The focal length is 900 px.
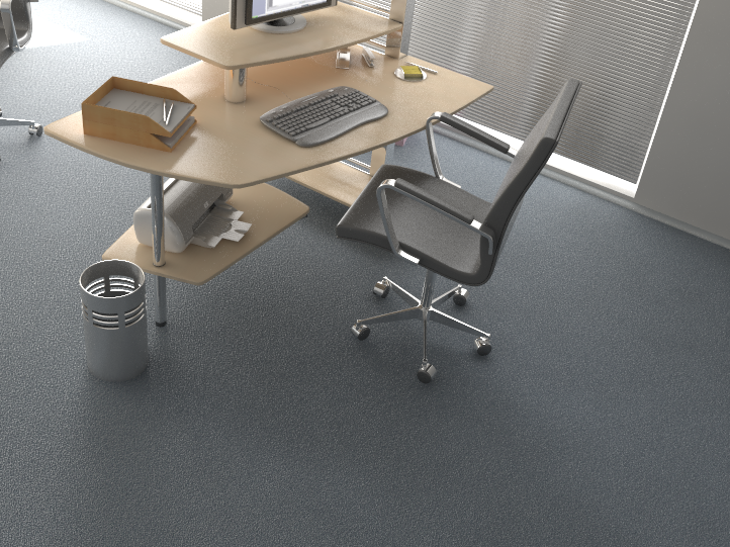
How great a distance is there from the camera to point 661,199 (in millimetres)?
4292

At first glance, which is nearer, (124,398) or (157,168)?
(157,168)

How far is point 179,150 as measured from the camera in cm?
294

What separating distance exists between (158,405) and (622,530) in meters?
1.55

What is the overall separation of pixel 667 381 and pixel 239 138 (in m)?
1.83

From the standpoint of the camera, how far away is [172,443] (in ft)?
9.51

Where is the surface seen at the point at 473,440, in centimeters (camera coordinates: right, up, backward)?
(37, -56, -305)

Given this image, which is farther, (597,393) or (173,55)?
(173,55)

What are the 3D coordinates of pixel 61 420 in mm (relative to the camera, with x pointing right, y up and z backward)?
(-985, -475, -2925)

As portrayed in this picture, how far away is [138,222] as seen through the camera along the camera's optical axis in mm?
3197

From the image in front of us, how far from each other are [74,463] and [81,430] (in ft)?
0.45

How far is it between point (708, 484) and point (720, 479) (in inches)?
2.2

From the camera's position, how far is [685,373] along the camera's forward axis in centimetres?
344

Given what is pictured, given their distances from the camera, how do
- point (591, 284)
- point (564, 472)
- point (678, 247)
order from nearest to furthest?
point (564, 472) → point (591, 284) → point (678, 247)

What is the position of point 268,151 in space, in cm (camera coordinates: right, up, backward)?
(-32, 41, -300)

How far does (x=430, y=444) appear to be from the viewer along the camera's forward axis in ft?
9.89

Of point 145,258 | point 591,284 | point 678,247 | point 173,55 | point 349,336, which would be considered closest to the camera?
point 145,258

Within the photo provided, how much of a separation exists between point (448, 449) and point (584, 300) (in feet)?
3.56

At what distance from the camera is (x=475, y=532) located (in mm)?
2752

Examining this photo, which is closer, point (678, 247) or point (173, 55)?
point (678, 247)

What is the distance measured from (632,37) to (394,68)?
3.96 ft

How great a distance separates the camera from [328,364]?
10.7ft

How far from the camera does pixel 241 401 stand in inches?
121
